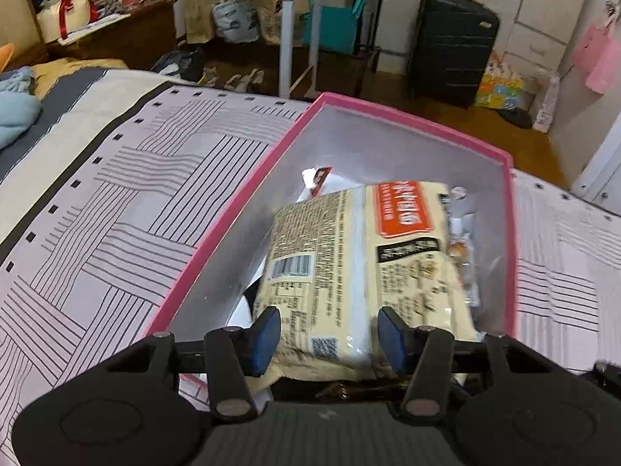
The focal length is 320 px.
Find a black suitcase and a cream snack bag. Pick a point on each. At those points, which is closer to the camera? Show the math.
Black suitcase: pixel (452, 45), depth ≈ 116.4 cm
Cream snack bag: pixel (365, 253), depth ≈ 20.1 cm
Comparison: 20.1 < 116.4
Closer: cream snack bag
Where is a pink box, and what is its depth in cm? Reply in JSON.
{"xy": [244, 196], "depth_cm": 23.2}
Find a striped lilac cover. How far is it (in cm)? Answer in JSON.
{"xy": [106, 214], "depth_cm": 33.4}
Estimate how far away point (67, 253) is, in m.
0.297
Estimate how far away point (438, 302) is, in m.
0.165
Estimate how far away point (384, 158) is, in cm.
34.7
